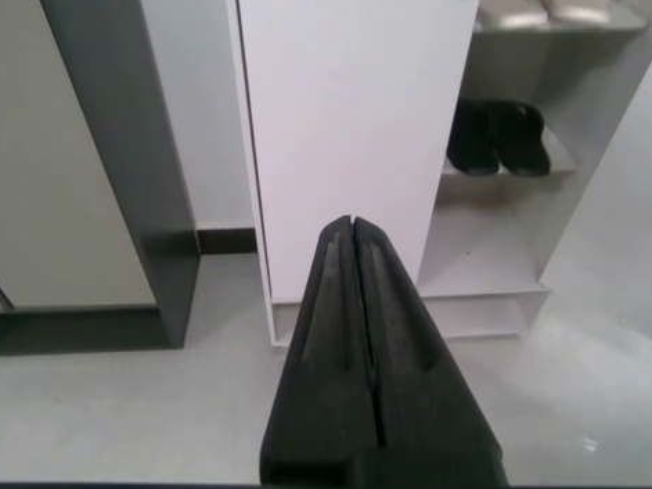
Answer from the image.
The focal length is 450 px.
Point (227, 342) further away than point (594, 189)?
Yep
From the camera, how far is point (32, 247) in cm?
~65.2 cm
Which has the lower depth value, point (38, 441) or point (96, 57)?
Point (96, 57)
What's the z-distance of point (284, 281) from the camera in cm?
~73.3 cm
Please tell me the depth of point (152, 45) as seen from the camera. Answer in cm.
~73.8 cm
